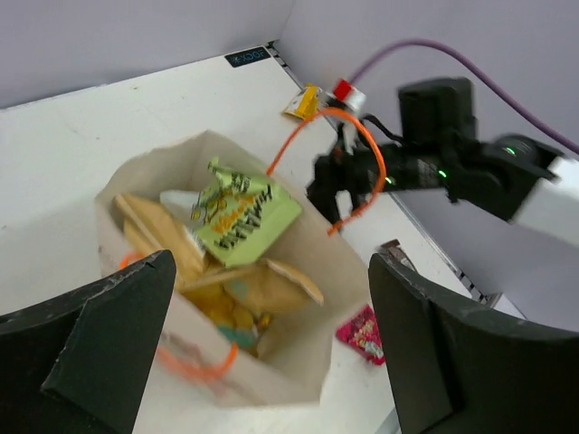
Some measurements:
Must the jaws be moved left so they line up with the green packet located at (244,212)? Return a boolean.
true
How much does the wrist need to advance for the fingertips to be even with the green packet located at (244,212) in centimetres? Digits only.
12.7
